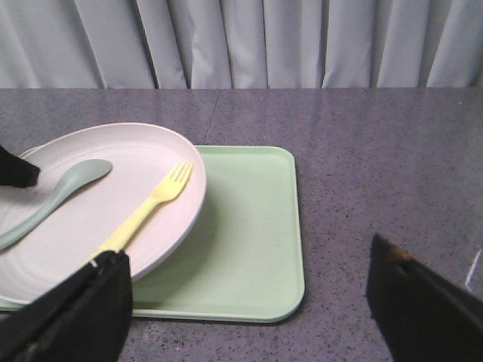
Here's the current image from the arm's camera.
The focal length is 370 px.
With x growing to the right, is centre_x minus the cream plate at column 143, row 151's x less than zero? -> no
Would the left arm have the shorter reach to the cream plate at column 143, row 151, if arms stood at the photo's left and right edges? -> yes
